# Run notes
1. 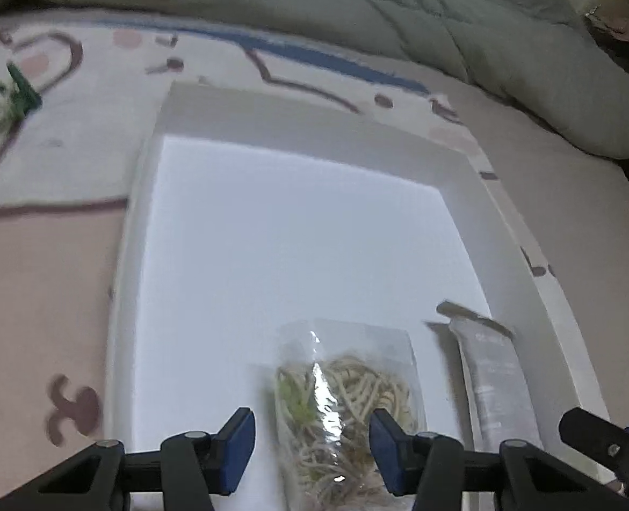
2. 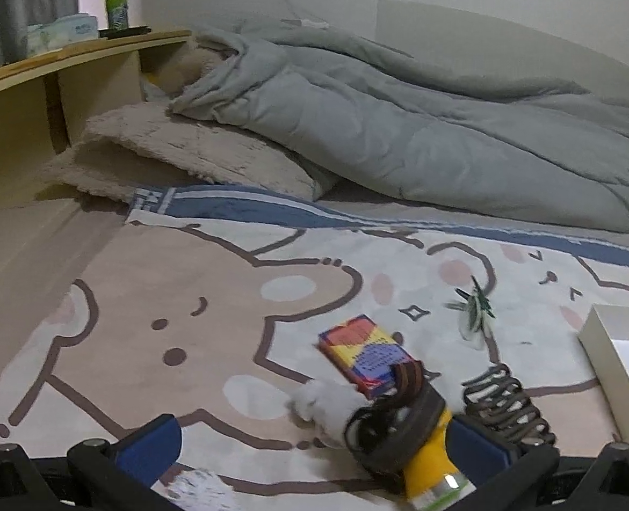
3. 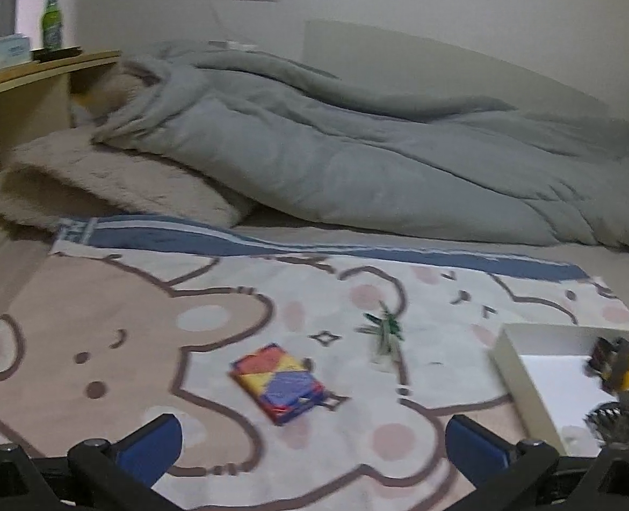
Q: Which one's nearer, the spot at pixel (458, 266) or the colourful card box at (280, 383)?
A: The colourful card box at (280, 383)
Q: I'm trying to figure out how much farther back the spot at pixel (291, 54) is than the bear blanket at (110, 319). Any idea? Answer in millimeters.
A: 668 mm
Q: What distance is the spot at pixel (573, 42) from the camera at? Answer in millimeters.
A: 1084 mm
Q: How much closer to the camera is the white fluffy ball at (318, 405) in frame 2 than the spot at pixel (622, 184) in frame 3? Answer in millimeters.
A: 576 mm
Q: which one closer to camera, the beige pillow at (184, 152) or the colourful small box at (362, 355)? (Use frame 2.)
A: The colourful small box
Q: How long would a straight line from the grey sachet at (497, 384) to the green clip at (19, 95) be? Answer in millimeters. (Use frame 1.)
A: 425 mm
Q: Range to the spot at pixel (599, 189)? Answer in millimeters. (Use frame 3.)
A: 838 mm
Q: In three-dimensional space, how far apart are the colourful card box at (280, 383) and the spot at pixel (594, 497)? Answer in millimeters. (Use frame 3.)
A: 356 mm
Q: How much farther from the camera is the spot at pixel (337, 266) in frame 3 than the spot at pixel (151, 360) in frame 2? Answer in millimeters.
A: 215 mm
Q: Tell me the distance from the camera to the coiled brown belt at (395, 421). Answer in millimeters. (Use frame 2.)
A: 243 mm
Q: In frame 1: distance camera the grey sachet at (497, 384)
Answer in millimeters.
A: 226 mm
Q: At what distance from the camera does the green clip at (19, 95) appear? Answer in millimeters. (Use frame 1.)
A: 249 mm
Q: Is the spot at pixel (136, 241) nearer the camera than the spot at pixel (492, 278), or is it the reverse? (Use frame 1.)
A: The spot at pixel (136, 241)
